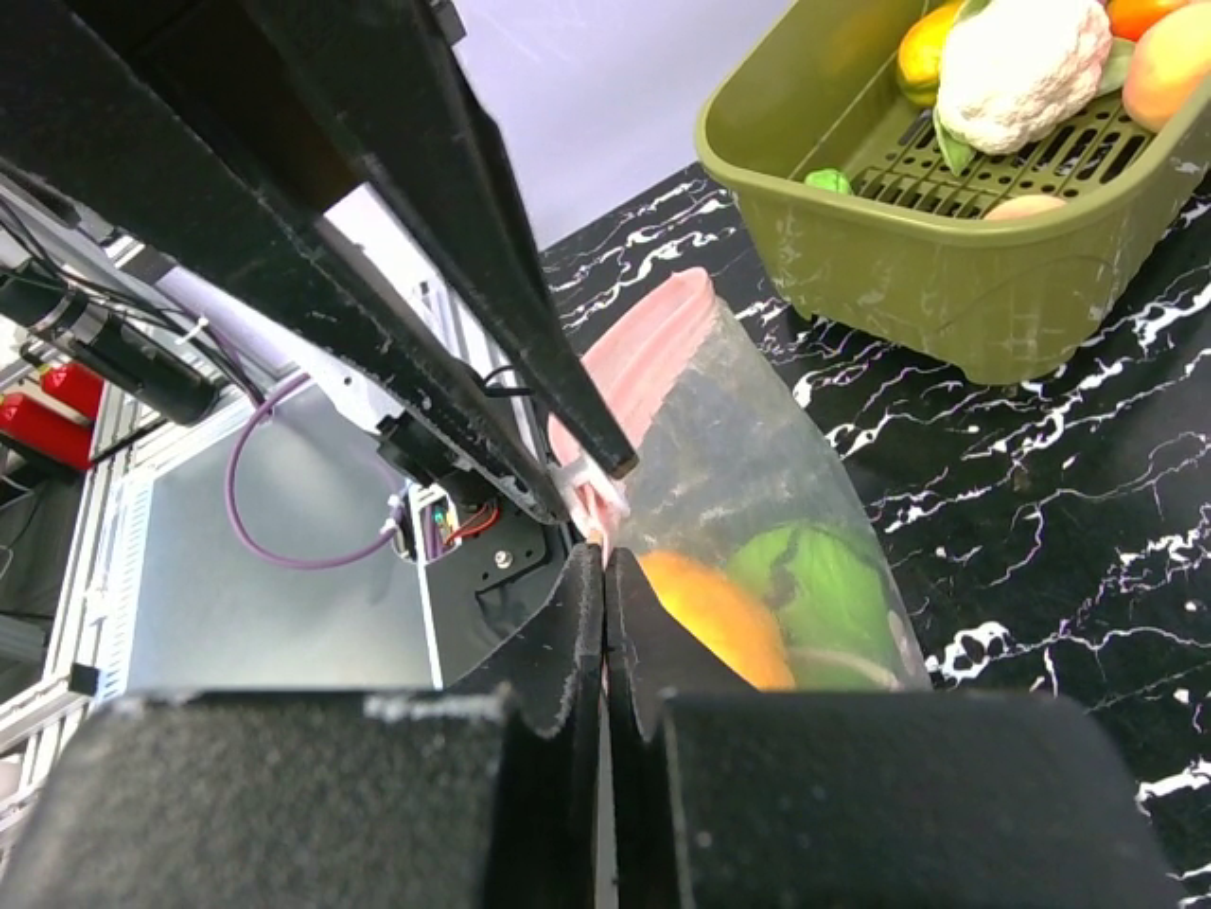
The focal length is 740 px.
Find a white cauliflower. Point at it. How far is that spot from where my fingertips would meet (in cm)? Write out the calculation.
Where the fingertips would meet: at (604, 559), depth ≈ 14.9 cm
White cauliflower: at (1024, 61), depth ≈ 49.6 cm
Forward = object depth - fingertip depth = 49.6 - 14.9 = 34.7 cm
Right of the fingertips ≈ 28.1 cm
Down from the fingertips ≈ -29.1 cm
Straight-line distance = √(forward² + right² + down²) = √(34.7² + 28.1² + (-29.1)²) = 53.3 cm
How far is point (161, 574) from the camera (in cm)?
76.5
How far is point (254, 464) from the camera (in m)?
0.79
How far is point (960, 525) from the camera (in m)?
0.46
